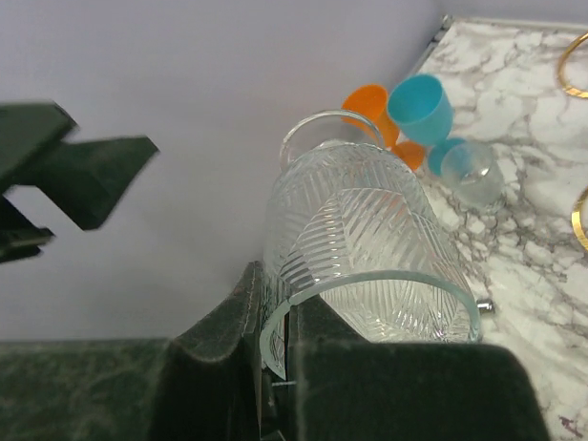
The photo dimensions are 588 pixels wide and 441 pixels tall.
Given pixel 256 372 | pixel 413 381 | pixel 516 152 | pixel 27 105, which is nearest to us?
pixel 413 381

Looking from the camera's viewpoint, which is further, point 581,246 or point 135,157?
point 581,246

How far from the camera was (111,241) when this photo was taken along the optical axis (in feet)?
2.09

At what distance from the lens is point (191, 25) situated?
551 millimetres

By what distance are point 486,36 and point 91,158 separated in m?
0.73

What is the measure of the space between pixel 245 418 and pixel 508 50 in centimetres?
77.6

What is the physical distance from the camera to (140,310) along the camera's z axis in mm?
738

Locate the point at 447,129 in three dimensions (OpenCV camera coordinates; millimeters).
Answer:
(226, -134, 548)

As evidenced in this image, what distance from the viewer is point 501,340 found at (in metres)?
0.49

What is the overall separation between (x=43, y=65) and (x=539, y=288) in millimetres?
708

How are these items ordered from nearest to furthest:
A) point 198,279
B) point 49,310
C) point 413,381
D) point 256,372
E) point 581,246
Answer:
1. point 413,381
2. point 256,372
3. point 581,246
4. point 49,310
5. point 198,279

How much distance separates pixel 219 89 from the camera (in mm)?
616

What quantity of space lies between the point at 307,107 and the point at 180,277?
0.42m

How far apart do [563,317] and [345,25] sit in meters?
0.58

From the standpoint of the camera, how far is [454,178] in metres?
0.51

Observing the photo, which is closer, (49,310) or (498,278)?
(498,278)

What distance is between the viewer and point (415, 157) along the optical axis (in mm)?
682

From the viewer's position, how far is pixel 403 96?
560 millimetres

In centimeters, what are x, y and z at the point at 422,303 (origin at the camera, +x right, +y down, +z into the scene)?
(5.3, 3.4, 15.3)

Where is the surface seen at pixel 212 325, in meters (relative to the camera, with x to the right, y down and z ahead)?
(-0.019, 0.025, 0.087)

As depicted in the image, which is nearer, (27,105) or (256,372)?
(256,372)

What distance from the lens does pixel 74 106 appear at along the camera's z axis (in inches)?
20.31

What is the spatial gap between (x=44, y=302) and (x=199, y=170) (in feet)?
1.12
